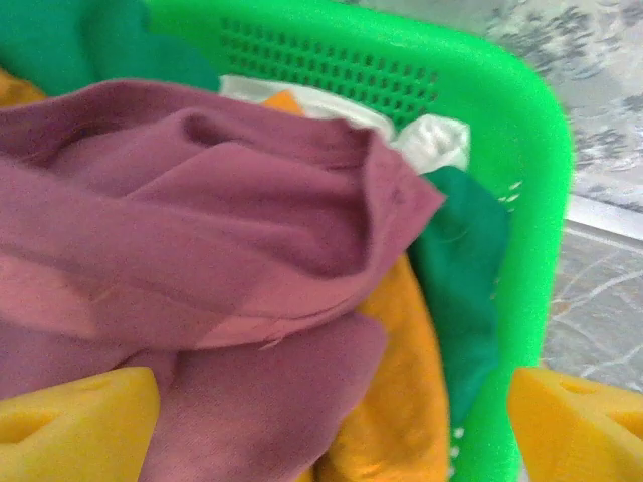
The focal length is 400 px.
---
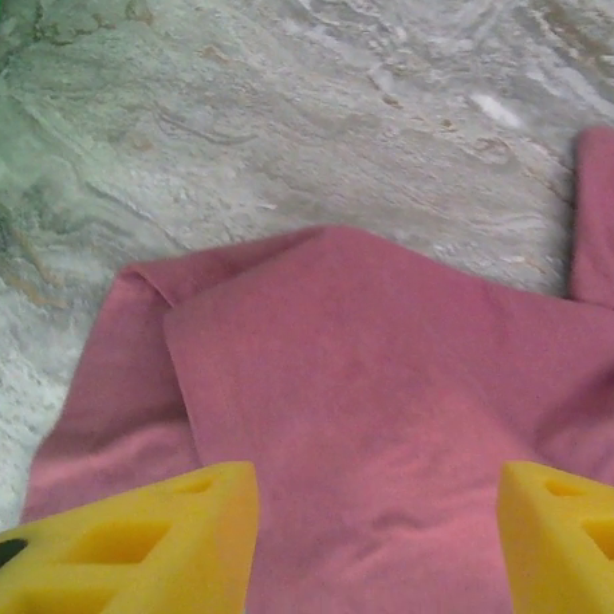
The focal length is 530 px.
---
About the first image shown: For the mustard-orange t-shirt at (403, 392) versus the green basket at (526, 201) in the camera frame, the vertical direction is down.
